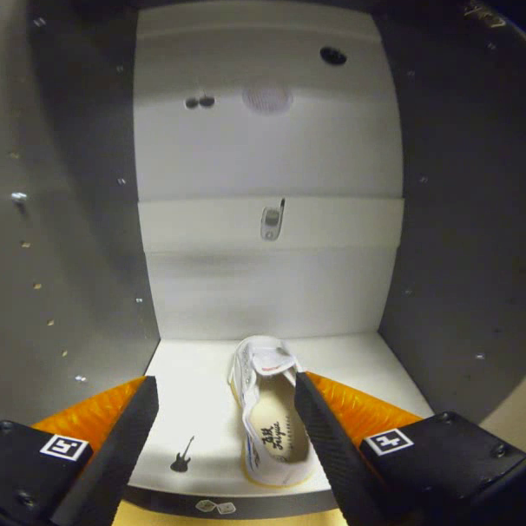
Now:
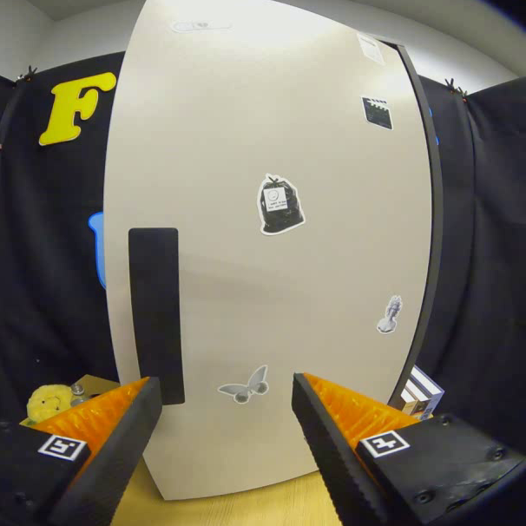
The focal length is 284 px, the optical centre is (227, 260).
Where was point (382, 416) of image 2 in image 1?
on the gripper
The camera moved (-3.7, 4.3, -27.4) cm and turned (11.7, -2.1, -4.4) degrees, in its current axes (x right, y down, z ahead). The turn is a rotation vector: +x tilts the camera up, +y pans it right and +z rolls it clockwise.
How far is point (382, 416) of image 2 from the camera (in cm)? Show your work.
In image 1: it moves with the camera, so can't triangulate
Depth: about 8.8 cm
